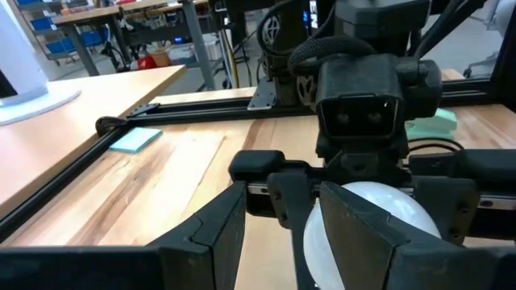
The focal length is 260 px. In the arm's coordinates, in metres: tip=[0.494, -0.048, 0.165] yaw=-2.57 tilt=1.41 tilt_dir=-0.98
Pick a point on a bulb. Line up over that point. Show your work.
Bulb: at (380, 193)
Going straight down, the gripper lands at: (294, 279)
Gap right in the picture ≈ 0.045 m
Gap up in the picture ≈ 0.010 m
Picture right, in the arm's axes = (cos(yaw), sin(yaw)) = (cos(-2.57), sin(-2.57)) = (-0.841, -0.541)
Picture up, in the arm's axes = (-sin(yaw), cos(yaw)) = (0.541, -0.841)
Move = gap right * picture right + gap up * picture up = 0.045 * (-0.841, -0.541) + 0.010 * (0.541, -0.841) = (-0.032, -0.033) m
New position = tip + move = (0.494, -0.048) + (-0.032, -0.033) = (0.462, -0.081) m
Distance to move = sqrt((-0.032)^2 + (-0.033)^2) = 0.046 m
Lined up already (within 0.02 m)? 0.046 >= 0.02, so no
